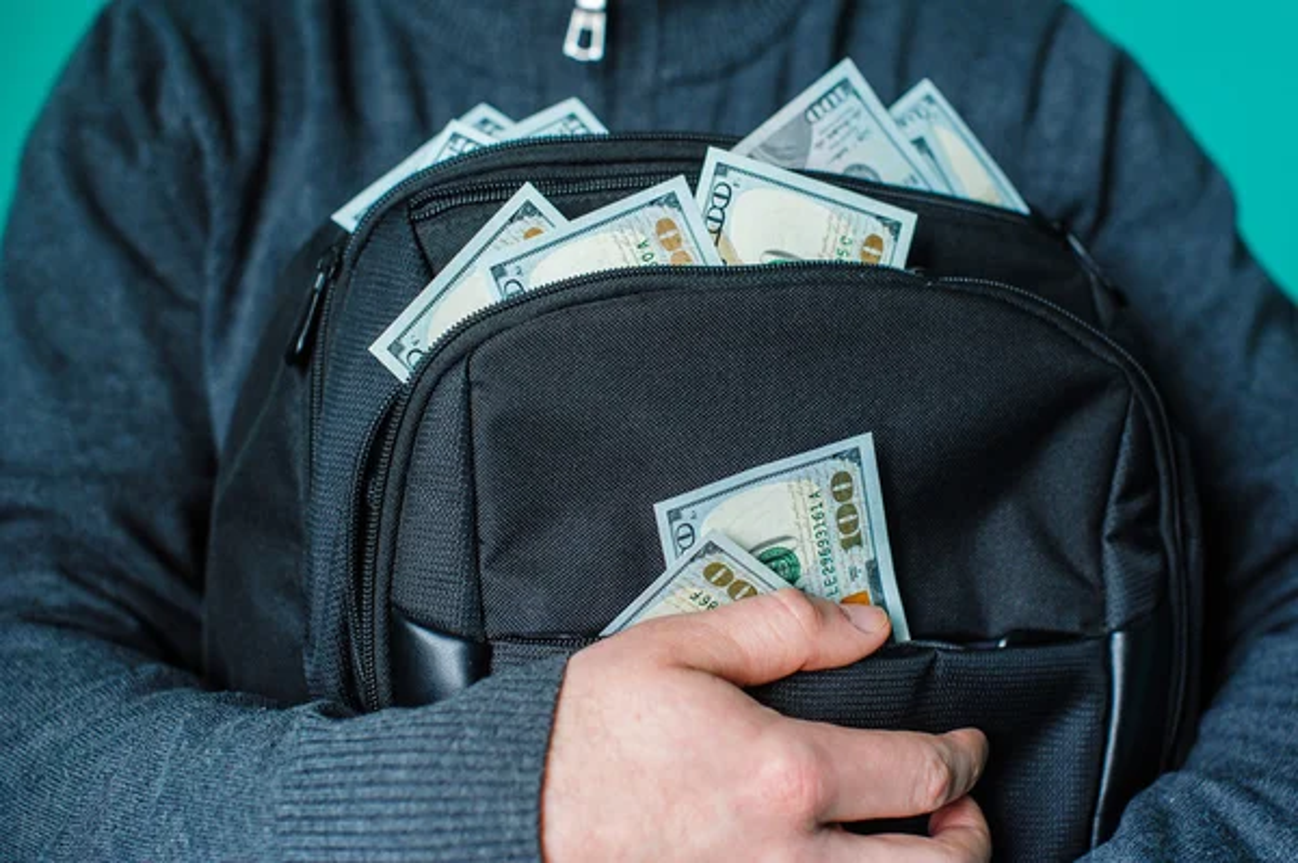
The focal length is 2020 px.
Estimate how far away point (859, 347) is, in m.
0.710
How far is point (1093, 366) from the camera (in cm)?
75.0
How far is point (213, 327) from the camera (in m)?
0.851
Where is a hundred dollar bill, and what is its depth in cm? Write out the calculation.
Location: (801, 524)
Opposite edges: (656, 505), (888, 543)
Size in pixels = sqrt((888 - 656)^2 + (543 - 505)^2) = 235 px
Actual size ≈ 8.2 cm
Distance = focal length * actual size / size in pixels = 2020 * 8.2 / 235 = 70.5 cm
